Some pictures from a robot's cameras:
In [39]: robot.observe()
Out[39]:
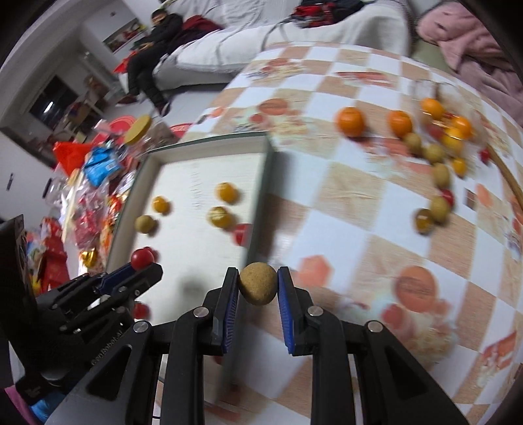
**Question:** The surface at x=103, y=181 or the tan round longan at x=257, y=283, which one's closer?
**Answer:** the tan round longan at x=257, y=283

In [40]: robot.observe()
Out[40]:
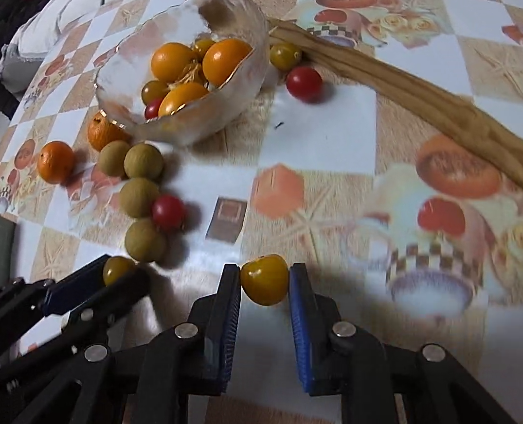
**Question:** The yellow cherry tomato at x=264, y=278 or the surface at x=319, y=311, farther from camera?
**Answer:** the yellow cherry tomato at x=264, y=278

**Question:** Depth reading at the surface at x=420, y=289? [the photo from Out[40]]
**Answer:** 12 cm

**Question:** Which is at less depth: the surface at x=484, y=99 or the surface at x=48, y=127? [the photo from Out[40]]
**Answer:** the surface at x=484, y=99

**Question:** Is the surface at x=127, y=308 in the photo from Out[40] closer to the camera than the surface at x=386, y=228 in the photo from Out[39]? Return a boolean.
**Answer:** true

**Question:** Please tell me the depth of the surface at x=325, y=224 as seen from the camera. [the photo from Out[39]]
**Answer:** 19 cm

